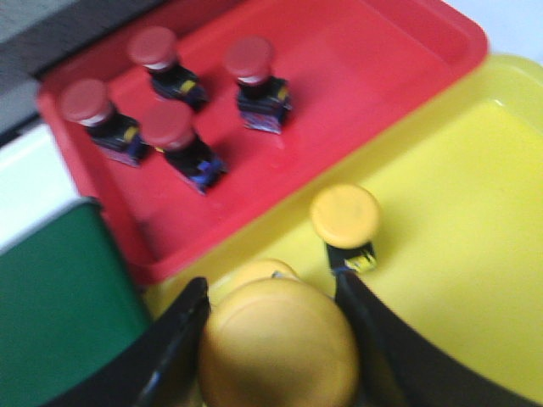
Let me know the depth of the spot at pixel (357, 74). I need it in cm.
About 36.7 cm
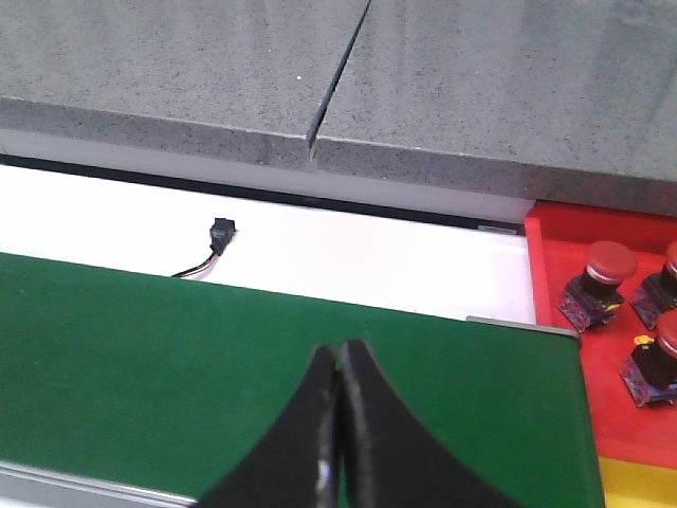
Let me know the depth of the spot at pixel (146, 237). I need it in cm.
About 52.3 cm
